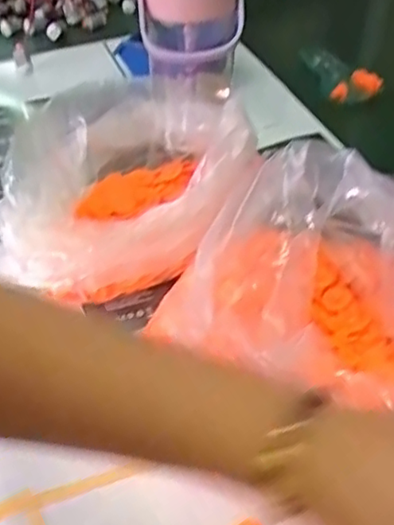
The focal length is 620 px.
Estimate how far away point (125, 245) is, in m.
0.479
